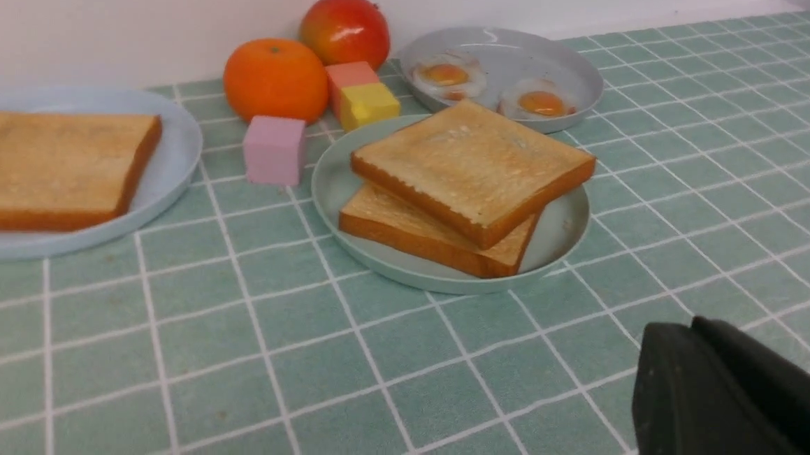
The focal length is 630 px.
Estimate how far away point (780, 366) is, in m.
0.099
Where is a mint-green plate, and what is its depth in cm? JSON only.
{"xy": [562, 225], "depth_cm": 45.2}
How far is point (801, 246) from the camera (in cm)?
47.3
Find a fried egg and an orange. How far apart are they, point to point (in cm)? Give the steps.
Fried egg: pixel (448, 73), depth ≈ 58.7 cm
Orange: pixel (274, 73), depth ≈ 47.4 cm
Difference in the image plane ≈ 13.3 cm
Depth difference = 58.7 - 47.4 = 11.3 cm
Total distance = sqrt(difference in the image plane^2 + depth difference^2) = sqrt(13.3^2 + 11.3^2) = 17.5 cm
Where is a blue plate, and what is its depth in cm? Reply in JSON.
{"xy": [53, 99], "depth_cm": 48.2}
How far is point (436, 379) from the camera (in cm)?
33.4
